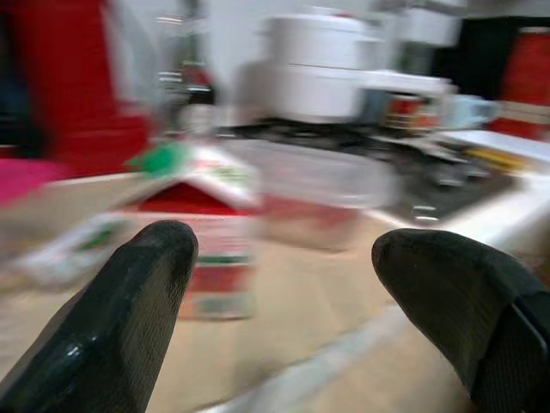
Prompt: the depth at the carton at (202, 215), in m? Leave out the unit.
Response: 0.183

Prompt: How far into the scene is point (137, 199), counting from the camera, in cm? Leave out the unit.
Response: 17.9

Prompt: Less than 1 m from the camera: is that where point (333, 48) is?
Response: yes

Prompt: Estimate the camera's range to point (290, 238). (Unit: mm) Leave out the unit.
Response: 293

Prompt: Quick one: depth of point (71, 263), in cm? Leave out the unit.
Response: 21.3

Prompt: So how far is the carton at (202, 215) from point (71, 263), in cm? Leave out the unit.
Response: 9.7

